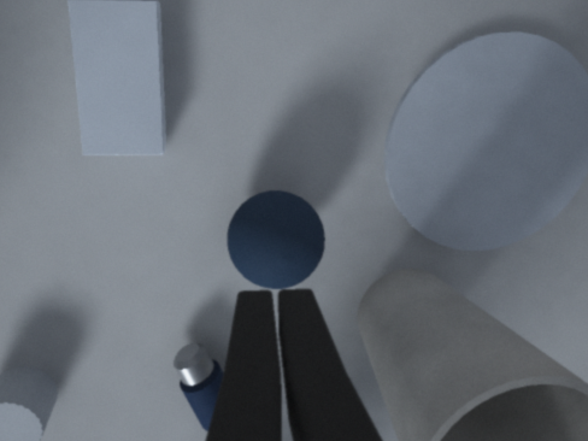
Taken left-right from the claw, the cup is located 0.06 m right.
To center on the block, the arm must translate left.
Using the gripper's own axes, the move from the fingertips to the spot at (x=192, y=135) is 0.03 m left, 0.02 m up and 0.11 m forward.
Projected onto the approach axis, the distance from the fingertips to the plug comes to 0.09 m.
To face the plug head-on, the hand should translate 0.03 m left and 0.09 m down.
